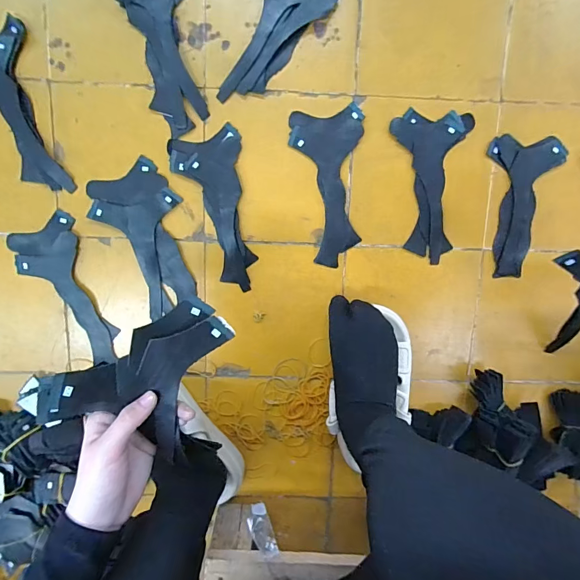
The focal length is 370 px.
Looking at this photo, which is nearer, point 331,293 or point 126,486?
point 126,486

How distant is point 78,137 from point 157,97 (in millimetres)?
116

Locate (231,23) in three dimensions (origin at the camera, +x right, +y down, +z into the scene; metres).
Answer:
(-0.075, -0.339, 0.472)

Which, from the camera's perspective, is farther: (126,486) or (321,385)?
(321,385)

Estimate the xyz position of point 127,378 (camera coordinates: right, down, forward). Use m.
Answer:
(-0.136, 0.074, 0.311)

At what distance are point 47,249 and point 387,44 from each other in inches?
20.89

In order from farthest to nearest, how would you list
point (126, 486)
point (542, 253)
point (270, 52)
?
point (542, 253)
point (270, 52)
point (126, 486)

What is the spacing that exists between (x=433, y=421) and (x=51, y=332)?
22.68 inches

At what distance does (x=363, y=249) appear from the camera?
529 mm

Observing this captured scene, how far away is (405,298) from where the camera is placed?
544 mm

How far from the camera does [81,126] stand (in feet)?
1.586

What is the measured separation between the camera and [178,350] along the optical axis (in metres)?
0.317

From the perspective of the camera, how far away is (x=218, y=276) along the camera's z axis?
529 mm

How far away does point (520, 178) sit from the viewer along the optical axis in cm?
50.8

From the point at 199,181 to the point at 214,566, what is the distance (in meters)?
0.508

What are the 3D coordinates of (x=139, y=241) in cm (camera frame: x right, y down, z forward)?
(-20.7, -6.7, 50.9)

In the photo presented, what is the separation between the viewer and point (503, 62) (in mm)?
492

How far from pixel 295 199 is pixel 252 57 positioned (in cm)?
18.7

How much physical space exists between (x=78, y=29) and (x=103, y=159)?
15.5 cm

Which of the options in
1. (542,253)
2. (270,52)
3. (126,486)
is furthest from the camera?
(542,253)

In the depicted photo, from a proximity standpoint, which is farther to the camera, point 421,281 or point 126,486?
point 421,281

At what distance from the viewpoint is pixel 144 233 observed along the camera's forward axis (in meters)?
0.507

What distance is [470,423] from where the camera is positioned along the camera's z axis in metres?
0.554
